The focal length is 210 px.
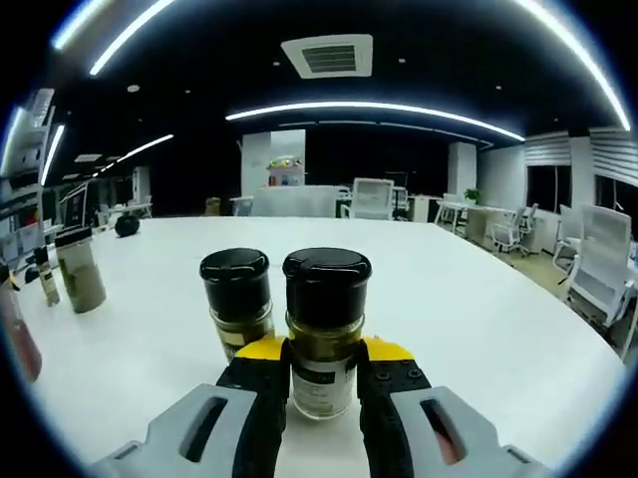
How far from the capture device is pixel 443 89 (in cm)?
214.2

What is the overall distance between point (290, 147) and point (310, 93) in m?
1.204

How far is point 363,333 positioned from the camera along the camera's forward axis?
20.6 cm

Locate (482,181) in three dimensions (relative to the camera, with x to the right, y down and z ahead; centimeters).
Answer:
(439.7, -161.7, 441.8)

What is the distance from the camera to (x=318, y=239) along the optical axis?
59.0 cm

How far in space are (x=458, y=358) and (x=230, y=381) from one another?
0.647 ft

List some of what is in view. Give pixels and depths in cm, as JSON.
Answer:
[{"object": "white counter", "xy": [478, 329], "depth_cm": 18.3}, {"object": "spice shaker", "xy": [326, 329], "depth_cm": 8.2}]

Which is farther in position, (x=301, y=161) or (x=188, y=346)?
(x=301, y=161)

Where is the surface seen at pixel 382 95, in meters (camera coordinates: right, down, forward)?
(0.966, -2.375, 2.751)

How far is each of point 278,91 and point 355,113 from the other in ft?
6.377

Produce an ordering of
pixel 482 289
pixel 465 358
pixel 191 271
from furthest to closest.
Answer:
1. pixel 191 271
2. pixel 482 289
3. pixel 465 358

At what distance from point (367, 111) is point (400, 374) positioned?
475.8 centimetres

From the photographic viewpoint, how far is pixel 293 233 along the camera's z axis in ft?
2.139

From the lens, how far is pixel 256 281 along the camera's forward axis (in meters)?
0.094

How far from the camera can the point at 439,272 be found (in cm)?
35.3

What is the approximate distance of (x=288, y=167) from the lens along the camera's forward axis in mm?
3798

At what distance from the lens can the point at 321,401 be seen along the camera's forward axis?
90 mm

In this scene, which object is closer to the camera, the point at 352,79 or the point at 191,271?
the point at 191,271
